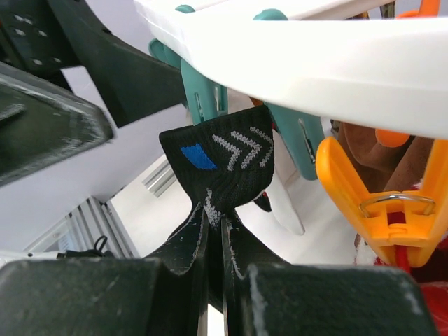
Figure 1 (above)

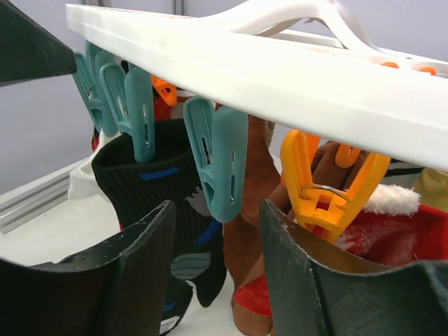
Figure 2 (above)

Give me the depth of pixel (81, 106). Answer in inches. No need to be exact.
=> That's 27 inches.
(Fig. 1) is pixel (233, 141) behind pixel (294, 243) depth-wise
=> no
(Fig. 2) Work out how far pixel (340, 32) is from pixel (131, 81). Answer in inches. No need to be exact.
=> Somewhere around 6 inches.
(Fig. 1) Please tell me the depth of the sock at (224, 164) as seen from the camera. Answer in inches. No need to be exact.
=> Its depth is about 5 inches.
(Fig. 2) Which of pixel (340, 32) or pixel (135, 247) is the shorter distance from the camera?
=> Pixel (135, 247) is closer.
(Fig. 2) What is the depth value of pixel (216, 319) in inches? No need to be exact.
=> Maybe 17 inches.
